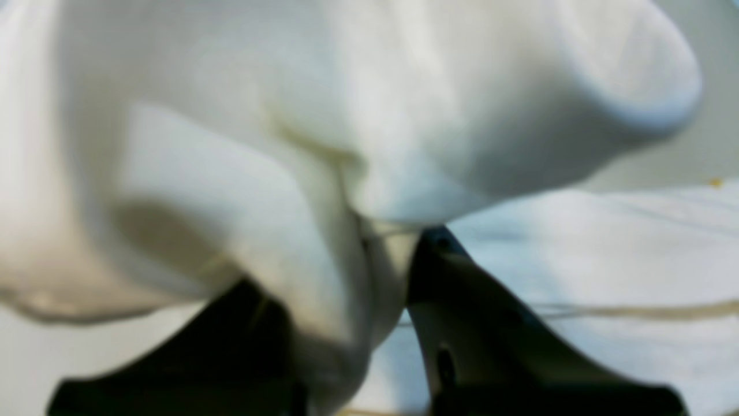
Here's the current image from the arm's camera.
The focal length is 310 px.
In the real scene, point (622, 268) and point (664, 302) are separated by 0.029 meters, point to point.
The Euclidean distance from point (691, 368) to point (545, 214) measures 0.118 meters.
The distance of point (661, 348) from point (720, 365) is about 0.033 meters.
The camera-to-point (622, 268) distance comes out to 0.209 meters.
